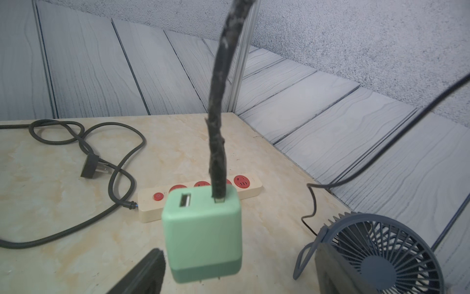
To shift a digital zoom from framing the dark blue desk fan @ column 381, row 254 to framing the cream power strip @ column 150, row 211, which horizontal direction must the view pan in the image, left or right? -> left
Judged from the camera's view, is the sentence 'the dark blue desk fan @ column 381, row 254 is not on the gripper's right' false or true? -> false
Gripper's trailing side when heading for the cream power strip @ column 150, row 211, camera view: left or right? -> right
